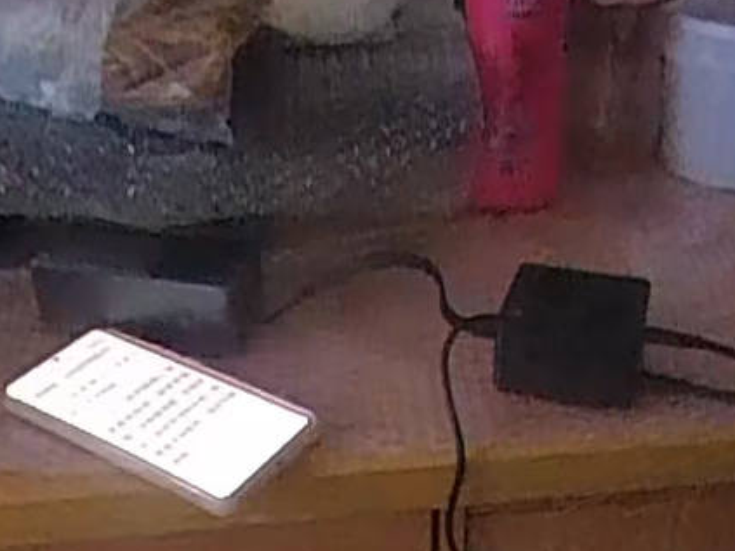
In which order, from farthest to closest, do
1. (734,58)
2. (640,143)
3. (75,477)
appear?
(640,143)
(734,58)
(75,477)

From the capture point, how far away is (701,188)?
758mm

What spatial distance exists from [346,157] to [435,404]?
163mm

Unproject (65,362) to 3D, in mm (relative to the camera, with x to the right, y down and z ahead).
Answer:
(-171, 49, 627)

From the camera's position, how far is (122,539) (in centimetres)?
57.5

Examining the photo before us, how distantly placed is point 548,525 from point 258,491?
0.194 metres

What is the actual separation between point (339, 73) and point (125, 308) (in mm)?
203

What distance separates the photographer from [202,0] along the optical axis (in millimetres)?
647

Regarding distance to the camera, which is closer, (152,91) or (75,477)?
(75,477)

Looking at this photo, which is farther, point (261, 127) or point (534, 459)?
point (261, 127)

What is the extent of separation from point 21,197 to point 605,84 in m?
0.395

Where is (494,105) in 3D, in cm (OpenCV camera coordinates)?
(8.3, -11.1, 71.5)

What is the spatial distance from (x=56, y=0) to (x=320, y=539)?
347 mm

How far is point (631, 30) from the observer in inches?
30.07

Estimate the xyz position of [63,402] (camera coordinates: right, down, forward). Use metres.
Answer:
(-0.164, 0.068, 0.597)

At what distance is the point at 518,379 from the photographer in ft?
1.984

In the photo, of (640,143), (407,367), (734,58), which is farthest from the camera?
(640,143)

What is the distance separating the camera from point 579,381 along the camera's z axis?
2.010 ft

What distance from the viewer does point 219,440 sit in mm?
568

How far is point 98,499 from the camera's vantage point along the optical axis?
55.3cm

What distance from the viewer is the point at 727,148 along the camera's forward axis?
0.751 m

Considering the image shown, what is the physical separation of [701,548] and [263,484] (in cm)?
30.3

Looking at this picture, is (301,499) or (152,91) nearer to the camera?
(301,499)
